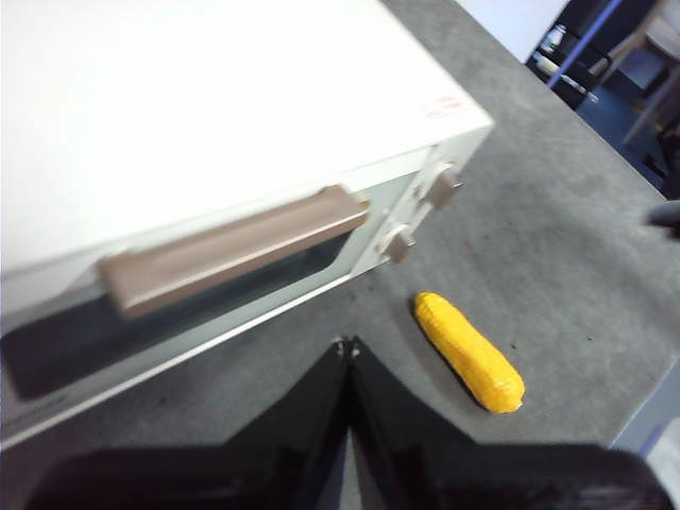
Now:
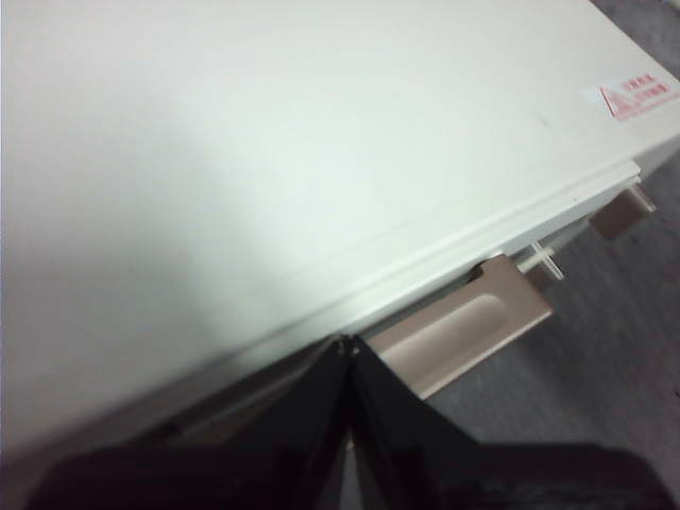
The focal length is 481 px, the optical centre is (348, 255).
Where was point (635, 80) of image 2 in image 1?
[441, 98]
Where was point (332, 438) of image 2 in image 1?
on the gripper
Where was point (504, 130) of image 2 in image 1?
[348, 119]
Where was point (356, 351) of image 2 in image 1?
on the gripper
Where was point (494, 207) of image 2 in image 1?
[338, 161]
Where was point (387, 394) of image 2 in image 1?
on the gripper
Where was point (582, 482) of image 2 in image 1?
on the gripper
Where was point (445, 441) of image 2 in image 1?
on the gripper
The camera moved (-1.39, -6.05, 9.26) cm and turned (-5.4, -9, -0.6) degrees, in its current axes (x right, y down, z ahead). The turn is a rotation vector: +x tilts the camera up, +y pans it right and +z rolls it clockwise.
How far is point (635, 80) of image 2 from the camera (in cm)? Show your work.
Same point in image 1: (441, 98)
Lens distortion: small
With the camera's turn undone = (441, 98) rotated by (5.4, 9, 0.6) degrees = (530, 39)
Shift in x = 530 − 635 = -105 px
Pixels from centre = 530 − 348 = 182 px
Depth = (focal length × move right − pixels from centre × move ahead) ÷ shift = (481 × (-1.39) − 182 × 9.26) ÷ (-105) = (-668.59 − 1685.32) ÷ (-105) = -2353.91 ÷ (-105) = 22.4 cm
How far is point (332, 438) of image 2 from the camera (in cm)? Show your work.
Same point in image 1: it moves with the camera, so can't triangulate
Depth ≈ 9.6 cm
